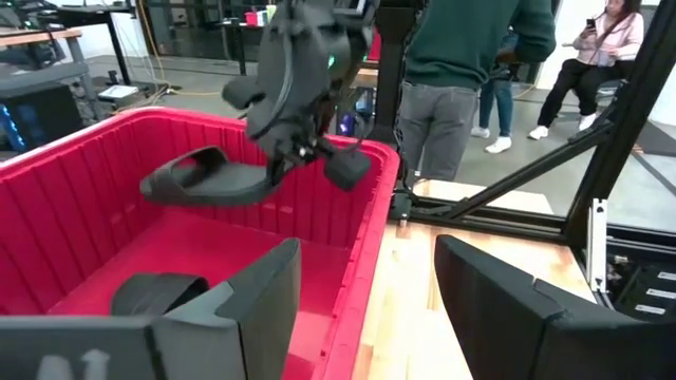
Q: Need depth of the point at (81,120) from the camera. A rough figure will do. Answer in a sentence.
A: From the lens, the point at (81,120) is about 2.8 metres away.
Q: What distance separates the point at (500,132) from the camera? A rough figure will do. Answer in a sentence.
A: The range from the camera to the point at (500,132) is 3.1 metres.
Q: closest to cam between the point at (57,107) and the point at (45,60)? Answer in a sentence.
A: When the point at (57,107) and the point at (45,60) are compared by distance to the camera, the closer is the point at (57,107).
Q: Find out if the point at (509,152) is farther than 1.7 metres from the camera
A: yes
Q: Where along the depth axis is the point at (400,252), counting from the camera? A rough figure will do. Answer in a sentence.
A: In this image, the depth of the point at (400,252) is roughly 0.6 metres.
